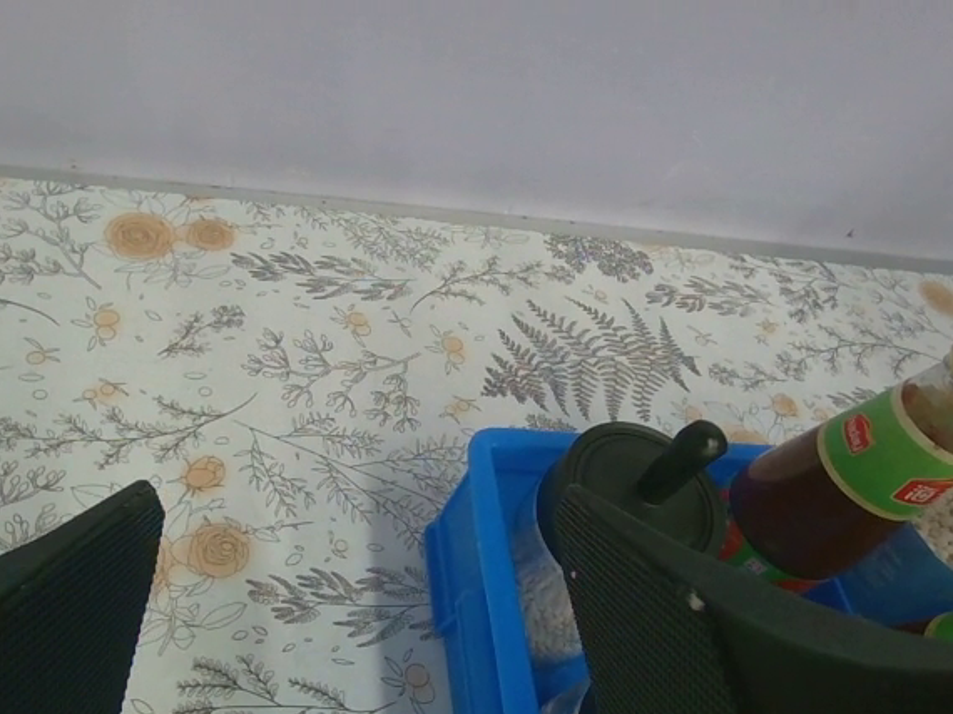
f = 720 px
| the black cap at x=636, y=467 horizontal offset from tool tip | 9.5 cm right |
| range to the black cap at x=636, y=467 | 25.2 cm |
